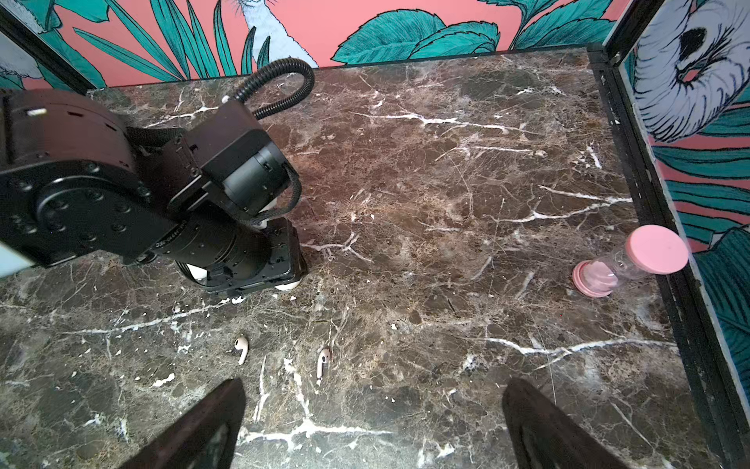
**Suppose a bug flipped the camera feed horizontally. Would the earbuds at (242,346) then show up to the right or left of the pink hourglass at (631,260)?**
right

**If a hook dragged the earbuds at (242,346) horizontally until it lined up with the picture's centre, would it move left or right?**
right

**In the camera image, does the pink hourglass at (631,260) fail to be on the gripper's right?**
no

**Viewing this photo on a small screen that starts at the top and scrolls down, which of the earbuds at (242,346) or the pink hourglass at (631,260) comes into view last?**
the earbuds

